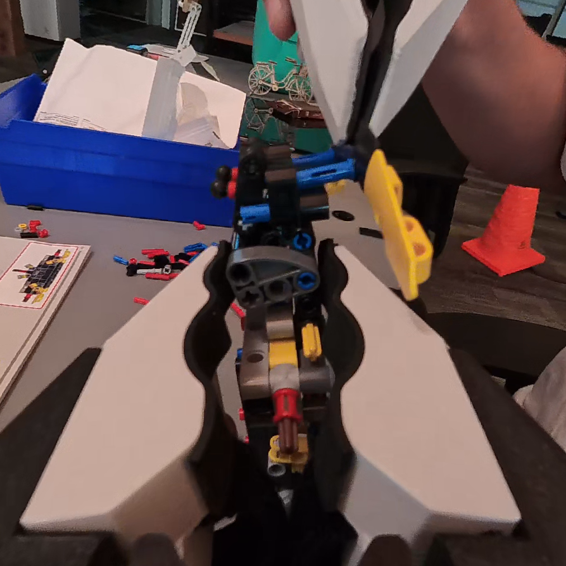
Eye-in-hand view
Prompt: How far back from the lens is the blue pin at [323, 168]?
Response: 12 cm

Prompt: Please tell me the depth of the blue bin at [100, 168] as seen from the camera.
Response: 51 cm

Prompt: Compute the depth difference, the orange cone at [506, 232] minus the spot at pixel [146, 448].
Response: 209 cm

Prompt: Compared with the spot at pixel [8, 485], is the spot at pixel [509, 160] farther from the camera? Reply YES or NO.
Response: YES

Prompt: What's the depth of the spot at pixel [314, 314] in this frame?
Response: 13 cm

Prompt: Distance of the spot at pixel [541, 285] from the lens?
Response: 227 cm

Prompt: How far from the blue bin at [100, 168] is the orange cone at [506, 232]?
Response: 208 cm

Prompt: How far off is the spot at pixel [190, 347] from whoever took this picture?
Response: 9 cm

